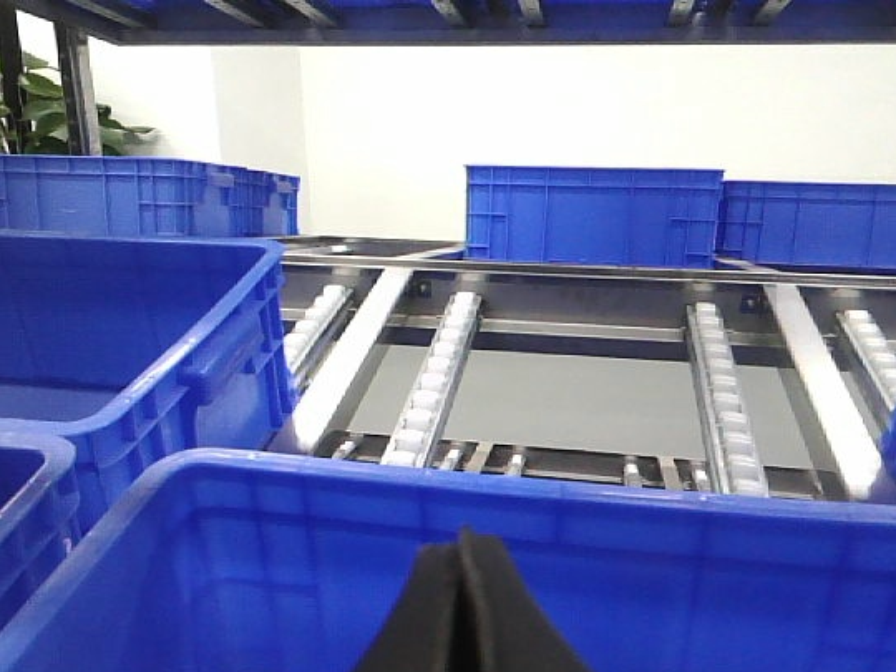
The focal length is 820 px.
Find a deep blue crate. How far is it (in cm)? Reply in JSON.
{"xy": [599, 216], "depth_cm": 142.7}
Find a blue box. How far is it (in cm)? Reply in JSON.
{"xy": [135, 349], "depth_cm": 81.2}
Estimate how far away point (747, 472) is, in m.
0.702
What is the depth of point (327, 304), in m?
1.043
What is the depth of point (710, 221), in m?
1.400
